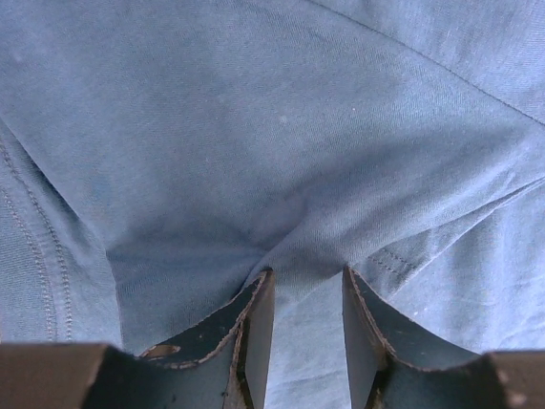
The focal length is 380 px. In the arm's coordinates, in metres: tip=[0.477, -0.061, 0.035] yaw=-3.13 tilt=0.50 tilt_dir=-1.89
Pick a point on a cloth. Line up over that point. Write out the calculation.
Cloth: pixel (194, 145)
Going straight down, the gripper lands at: (304, 270)
Gap right in the image ~ -0.039 m
Gap up in the image ~ 0.050 m
Image right, in the arm's axes = (cos(yaw), sin(yaw)) = (cos(-3.13), sin(-3.13)) = (-1.000, -0.012)
Image up, in the arm's axes = (-sin(yaw), cos(yaw)) = (0.012, -1.000)
Move = gap right * image right + gap up * image up = -0.039 * (-1.000, -0.012) + 0.050 * (0.012, -1.000) = (0.040, -0.050) m
Target = tip + move = (0.477, -0.061) + (0.040, -0.050) = (0.517, -0.111) m
Length of the move = sqrt(0.040**2 + (-0.050)**2) = 0.064 m
Lined up to begin with (within 0.02 m)? 0.064 >= 0.02, so no
